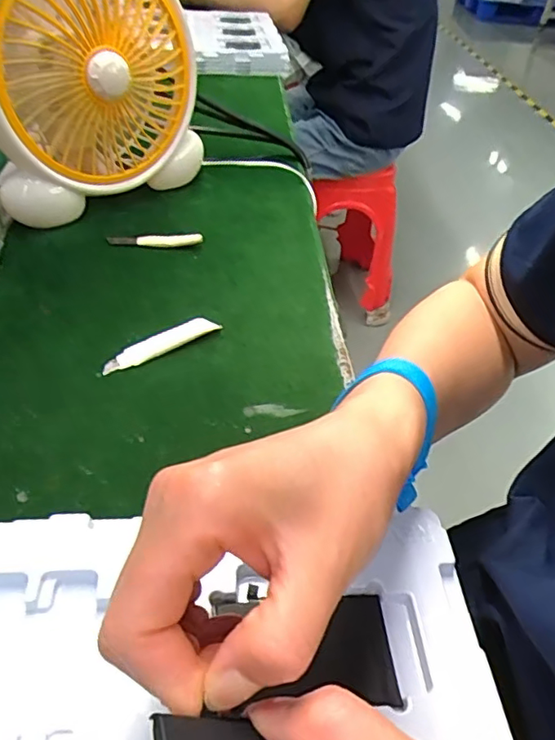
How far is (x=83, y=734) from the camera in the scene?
0.23 m

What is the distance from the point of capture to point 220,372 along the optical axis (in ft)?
1.36

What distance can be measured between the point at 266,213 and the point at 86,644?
447 millimetres

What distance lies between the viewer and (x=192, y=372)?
0.41 meters

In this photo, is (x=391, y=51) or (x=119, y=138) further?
(x=391, y=51)

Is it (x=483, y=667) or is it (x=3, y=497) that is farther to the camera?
(x=3, y=497)

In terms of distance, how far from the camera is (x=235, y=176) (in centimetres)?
63.9

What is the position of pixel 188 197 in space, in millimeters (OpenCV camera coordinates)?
(-96, -186, 610)

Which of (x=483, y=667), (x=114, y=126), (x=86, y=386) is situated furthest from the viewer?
(x=114, y=126)

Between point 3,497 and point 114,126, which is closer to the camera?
point 3,497

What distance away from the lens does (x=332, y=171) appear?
134.1cm

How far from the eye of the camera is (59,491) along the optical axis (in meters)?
0.33

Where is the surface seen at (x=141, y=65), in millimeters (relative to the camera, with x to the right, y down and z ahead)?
(-126, -281, 523)

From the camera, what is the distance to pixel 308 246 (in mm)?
550

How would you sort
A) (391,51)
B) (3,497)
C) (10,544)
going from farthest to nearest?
(391,51), (3,497), (10,544)

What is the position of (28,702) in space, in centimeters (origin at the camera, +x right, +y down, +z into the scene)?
(-10.8, 14.4, 24.4)

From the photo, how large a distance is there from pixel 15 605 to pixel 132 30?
1.849 feet

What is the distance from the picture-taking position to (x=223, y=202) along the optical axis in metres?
0.61

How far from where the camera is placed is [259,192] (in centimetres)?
63.0

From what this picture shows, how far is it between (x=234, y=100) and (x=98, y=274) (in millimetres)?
571

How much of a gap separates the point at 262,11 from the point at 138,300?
0.92 metres

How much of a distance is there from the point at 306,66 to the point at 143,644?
6.515 feet

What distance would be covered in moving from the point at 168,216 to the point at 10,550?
0.36m
